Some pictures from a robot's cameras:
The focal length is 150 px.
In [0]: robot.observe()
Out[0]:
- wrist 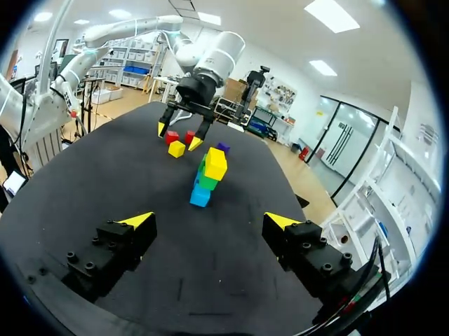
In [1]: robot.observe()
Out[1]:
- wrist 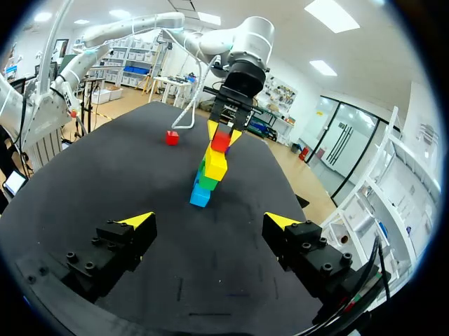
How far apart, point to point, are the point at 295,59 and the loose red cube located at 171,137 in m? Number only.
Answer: 4.56
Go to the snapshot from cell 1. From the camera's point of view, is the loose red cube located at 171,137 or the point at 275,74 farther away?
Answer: point at 275,74
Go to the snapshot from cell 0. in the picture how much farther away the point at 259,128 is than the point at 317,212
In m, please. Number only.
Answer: 2.26
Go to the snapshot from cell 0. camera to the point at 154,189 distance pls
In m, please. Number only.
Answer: 0.26
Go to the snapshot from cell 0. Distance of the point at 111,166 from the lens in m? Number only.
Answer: 0.26
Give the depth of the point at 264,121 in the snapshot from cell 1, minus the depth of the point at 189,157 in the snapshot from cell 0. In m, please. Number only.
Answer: 3.81
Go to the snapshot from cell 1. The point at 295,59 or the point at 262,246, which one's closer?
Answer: point at 262,246
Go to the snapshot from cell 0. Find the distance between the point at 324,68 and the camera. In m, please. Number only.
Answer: 2.35
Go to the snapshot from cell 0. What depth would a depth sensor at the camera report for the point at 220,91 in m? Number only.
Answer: 4.01
